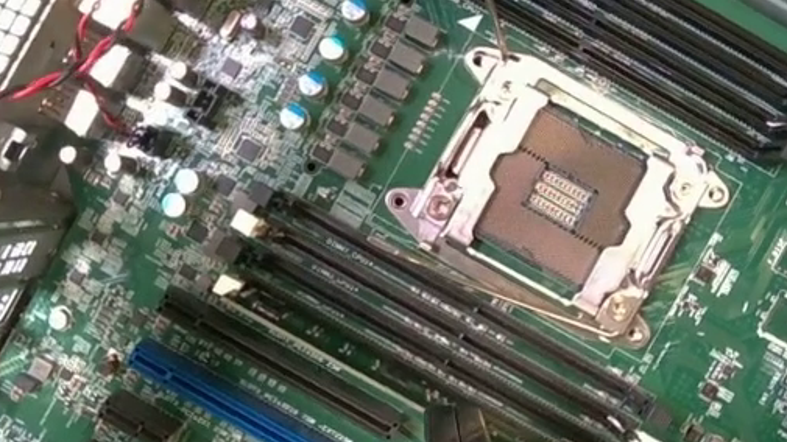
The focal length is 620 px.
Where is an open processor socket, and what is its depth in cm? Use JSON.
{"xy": [568, 203], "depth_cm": 21.2}
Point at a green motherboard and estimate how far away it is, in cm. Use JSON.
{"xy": [786, 327], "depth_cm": 21.3}
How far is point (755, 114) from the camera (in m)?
0.21
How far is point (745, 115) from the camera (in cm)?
20.7
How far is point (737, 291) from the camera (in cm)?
21.3
